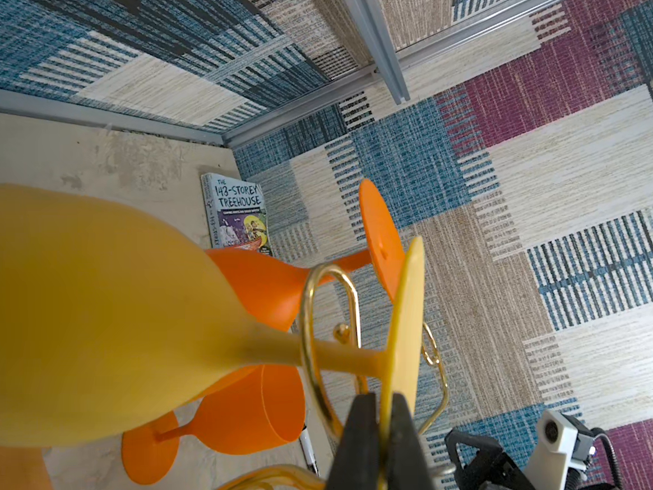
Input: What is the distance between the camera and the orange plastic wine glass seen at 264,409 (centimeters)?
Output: roughly 35.0 centimetres
